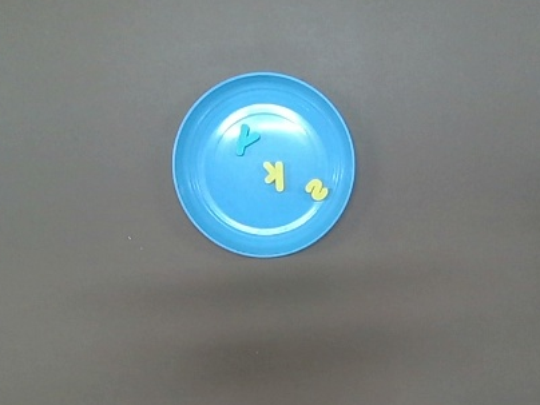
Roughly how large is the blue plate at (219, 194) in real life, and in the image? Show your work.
Actual size ≈ 19.8 cm
Edges: (264, 72), (264, 257)
Size in pixels = 257 - 72 = 185 px
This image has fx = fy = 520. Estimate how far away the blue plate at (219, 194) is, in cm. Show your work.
Depth = focal length × actual size / size in pixels = 520 × 19.8 / 185 = 55.7 cm
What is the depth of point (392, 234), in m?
0.595
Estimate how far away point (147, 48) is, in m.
0.560
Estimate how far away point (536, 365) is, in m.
0.622
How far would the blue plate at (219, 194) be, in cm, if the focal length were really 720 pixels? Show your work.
Depth = focal length × actual size / size in pixels = 720 × 19.8 / 185 = 77.1 cm
